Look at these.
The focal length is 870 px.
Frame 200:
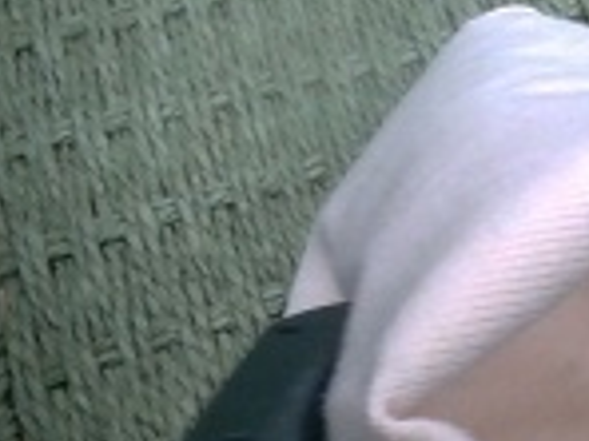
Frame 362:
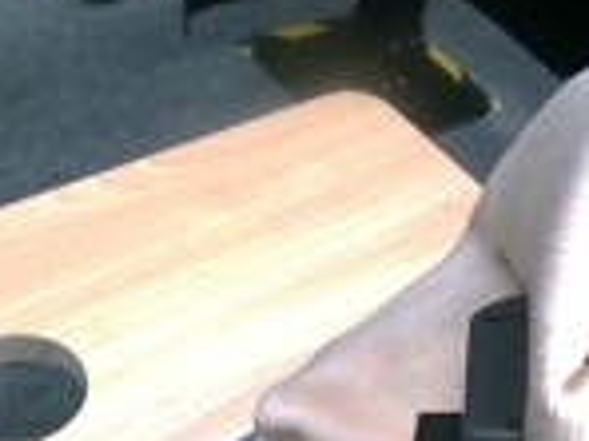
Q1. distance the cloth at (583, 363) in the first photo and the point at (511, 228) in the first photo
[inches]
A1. 0.7 inches.

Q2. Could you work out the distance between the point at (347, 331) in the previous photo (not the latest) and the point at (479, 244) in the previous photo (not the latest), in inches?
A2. 0.8 inches.

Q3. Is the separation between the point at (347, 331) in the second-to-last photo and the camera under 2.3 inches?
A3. No.

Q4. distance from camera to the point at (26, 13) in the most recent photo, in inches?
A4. 59.7 inches.

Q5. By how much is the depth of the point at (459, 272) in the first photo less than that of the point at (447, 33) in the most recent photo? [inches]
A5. 60.1 inches.

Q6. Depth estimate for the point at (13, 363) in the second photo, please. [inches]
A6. 14.6 inches.

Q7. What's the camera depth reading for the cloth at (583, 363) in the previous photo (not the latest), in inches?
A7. 3.3 inches.

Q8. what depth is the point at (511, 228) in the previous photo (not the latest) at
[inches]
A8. 3.0 inches.

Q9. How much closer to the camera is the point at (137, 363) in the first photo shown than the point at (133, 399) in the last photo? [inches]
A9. 6.6 inches.

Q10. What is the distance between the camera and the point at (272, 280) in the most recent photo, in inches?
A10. 15.8 inches.

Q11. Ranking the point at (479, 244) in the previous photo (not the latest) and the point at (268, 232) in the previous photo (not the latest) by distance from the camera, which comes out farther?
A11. The point at (268, 232) in the previous photo (not the latest).

